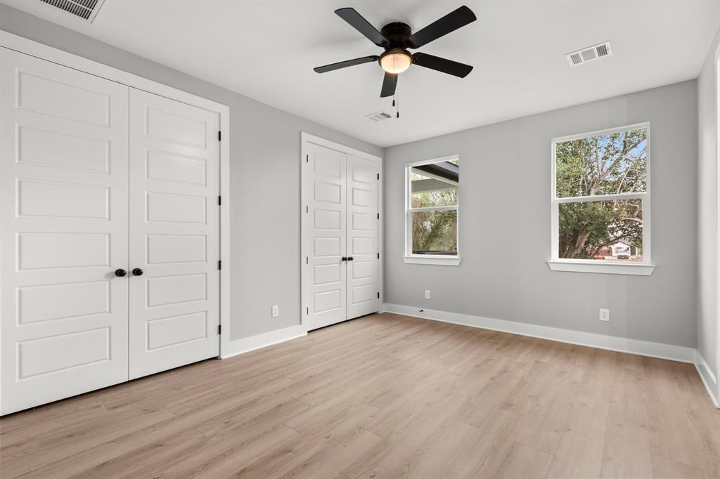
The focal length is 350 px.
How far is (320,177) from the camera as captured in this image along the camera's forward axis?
15.6ft

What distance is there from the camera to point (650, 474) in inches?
71.4

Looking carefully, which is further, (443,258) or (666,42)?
(443,258)

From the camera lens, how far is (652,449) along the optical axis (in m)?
2.03

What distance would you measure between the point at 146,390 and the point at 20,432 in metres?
0.75

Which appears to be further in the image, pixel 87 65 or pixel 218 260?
pixel 218 260

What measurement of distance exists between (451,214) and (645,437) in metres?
3.48

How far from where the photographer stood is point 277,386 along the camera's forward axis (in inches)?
114

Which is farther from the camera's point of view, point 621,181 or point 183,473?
point 621,181

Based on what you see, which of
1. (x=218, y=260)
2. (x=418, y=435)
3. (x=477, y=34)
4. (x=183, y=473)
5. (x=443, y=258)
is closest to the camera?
(x=183, y=473)

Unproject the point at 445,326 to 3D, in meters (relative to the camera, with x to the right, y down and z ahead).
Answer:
(1.19, 1.22, 4.86)

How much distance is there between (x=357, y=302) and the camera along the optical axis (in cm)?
539

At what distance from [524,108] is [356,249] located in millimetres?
2913

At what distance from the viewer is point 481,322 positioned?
15.7 ft

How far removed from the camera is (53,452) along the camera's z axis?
2.00 m

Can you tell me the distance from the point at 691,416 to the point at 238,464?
2994 millimetres

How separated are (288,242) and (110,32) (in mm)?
2519

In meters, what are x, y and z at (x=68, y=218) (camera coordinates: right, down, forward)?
(-2.20, -0.16, 2.63)

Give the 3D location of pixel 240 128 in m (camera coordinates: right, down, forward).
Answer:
(-1.30, -1.20, 3.79)

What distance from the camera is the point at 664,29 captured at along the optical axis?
8.56 feet

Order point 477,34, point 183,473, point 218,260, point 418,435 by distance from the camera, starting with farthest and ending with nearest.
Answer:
point 218,260, point 477,34, point 418,435, point 183,473

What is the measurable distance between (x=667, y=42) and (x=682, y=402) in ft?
9.17

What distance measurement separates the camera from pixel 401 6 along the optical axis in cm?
238
